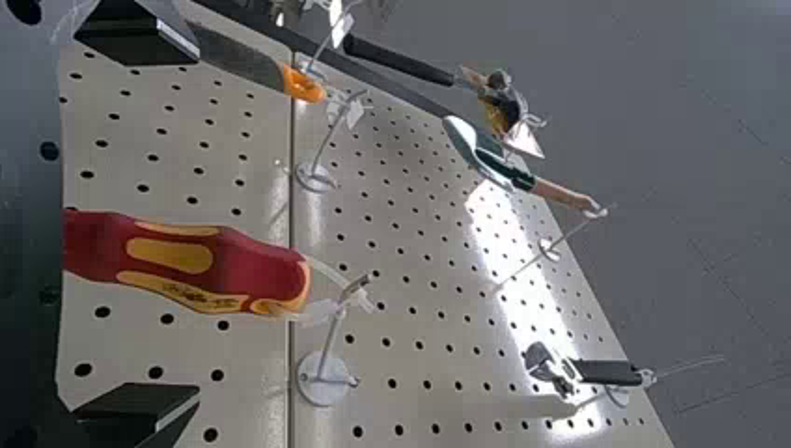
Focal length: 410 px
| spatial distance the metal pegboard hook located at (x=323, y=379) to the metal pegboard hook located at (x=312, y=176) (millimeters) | 177 |
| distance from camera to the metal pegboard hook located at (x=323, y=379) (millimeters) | 243 |
